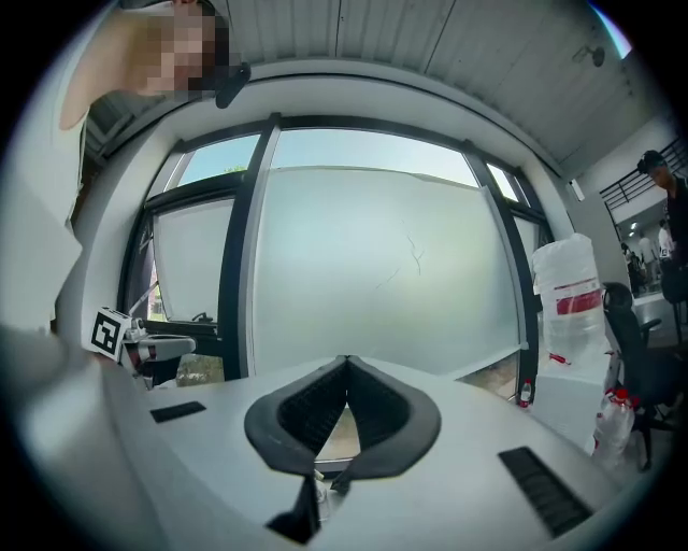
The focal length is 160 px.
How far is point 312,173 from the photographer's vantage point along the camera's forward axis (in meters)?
0.850

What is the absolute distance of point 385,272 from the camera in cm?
76.0

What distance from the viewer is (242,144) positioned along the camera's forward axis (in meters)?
0.843

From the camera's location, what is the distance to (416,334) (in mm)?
708

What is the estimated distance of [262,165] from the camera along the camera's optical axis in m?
0.737

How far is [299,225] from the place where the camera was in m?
0.769

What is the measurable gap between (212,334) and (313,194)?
2.711ft

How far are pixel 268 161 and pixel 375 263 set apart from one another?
0.876 metres

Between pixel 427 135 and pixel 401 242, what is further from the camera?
pixel 427 135

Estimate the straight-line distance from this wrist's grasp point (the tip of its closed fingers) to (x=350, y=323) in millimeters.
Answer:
605

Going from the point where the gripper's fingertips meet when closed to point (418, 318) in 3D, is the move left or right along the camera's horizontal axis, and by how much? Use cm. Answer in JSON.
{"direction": "right", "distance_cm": 35.3}

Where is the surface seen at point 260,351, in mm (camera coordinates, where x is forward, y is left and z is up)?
(622, 375, -332)

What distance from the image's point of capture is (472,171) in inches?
42.84

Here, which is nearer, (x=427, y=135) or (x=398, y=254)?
(x=398, y=254)

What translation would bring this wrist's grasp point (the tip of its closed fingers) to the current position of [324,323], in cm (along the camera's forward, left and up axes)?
(57.2, 9.0, -15.5)

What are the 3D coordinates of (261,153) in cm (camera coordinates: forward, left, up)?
(73.3, 48.3, 69.5)

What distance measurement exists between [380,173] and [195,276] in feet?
3.914

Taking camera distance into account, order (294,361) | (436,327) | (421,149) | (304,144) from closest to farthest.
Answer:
(294,361) < (436,327) < (304,144) < (421,149)

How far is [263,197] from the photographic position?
784 mm

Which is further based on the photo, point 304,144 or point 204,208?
point 304,144

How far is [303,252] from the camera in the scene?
2.432 feet

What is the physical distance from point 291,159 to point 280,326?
99.0 centimetres

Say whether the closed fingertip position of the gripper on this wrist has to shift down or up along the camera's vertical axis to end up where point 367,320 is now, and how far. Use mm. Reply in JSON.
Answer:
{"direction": "down", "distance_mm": 146}

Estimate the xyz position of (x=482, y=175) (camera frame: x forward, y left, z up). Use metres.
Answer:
(1.022, -1.169, 0.857)

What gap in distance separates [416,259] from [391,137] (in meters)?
1.071

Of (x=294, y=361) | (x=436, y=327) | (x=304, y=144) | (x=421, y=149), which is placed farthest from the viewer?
(x=421, y=149)

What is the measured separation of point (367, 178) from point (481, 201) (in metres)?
0.924
